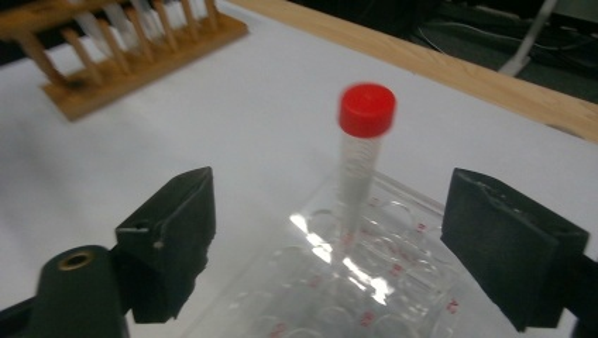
If I'm looking through this camera, how far away is the point at <114, 300>? -> 1.9 inches.
If I'm looking through this camera, how far away is the point at <157, 300>? -> 2.5 inches.
If I'm looking through this camera, how far away is the point at <62, 223>? -> 9.1 inches.
